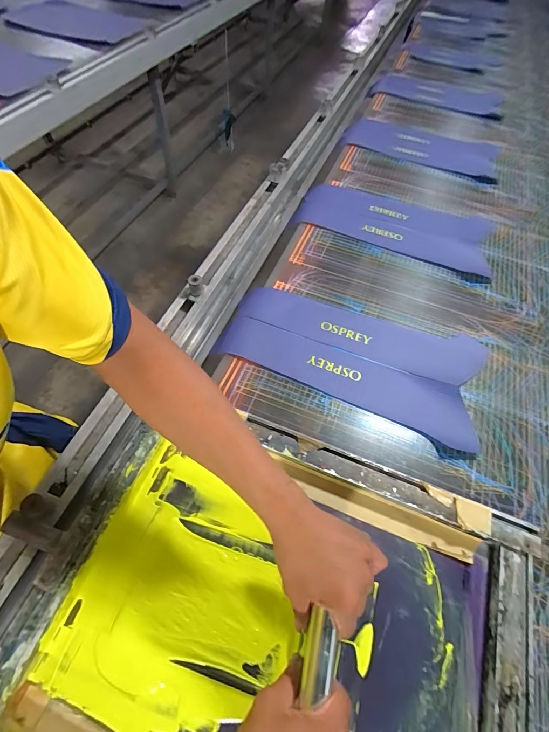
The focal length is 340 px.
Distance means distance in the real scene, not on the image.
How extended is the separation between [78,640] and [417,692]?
0.374 metres

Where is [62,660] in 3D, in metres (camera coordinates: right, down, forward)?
(-0.228, 0.317, 0.371)

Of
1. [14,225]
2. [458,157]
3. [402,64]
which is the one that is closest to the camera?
[14,225]

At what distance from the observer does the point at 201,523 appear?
1.470 ft

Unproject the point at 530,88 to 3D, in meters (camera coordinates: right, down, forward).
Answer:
(0.975, -1.057, 1.311)

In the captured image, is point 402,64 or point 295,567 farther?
point 402,64

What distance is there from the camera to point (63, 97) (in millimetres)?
1458

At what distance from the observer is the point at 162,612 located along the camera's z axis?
15.58 inches

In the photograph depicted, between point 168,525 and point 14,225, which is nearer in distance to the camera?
point 14,225

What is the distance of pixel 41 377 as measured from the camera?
4.835ft

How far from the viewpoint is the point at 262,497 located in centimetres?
32.4

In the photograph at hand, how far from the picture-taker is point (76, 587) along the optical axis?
404mm

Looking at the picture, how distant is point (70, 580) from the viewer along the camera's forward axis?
1.270 ft

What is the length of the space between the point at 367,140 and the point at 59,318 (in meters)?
1.123

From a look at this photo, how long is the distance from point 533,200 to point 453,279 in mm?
428

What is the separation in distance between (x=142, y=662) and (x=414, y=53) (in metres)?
2.122

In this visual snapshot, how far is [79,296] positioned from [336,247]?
62.5 cm

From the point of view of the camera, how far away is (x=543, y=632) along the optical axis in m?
0.407

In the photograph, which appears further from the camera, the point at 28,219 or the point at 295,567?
the point at 295,567

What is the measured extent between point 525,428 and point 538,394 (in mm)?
80

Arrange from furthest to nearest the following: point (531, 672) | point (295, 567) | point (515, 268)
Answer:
1. point (515, 268)
2. point (531, 672)
3. point (295, 567)

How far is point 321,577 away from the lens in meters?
0.304

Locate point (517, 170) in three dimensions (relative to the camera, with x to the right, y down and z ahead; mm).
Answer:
(691, -557, 977)
